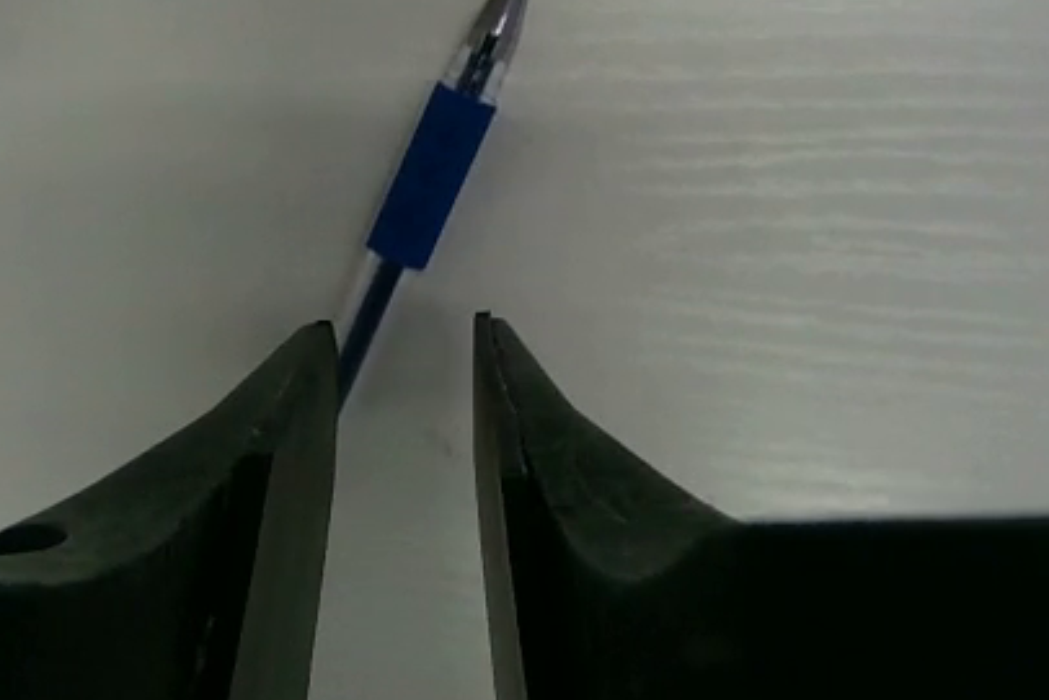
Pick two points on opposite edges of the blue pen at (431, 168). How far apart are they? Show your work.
Real size ≈ 1.0 cm
Edge pixels: (403, 156), (462, 182)
Size in pixels = √((462 - 403)² + (182 - 156)²) = 64 px
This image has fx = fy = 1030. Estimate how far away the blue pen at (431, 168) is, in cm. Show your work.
Distance = focal length × real size / size in pixels = 1030 × 1.0 / 64 = 16.1 cm
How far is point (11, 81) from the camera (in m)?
0.174
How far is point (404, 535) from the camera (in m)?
0.181
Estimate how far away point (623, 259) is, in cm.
16.9
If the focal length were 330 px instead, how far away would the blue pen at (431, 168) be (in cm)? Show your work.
Distance = focal length × real size / size in pixels = 330 × 1.0 / 64 = 5.2 cm
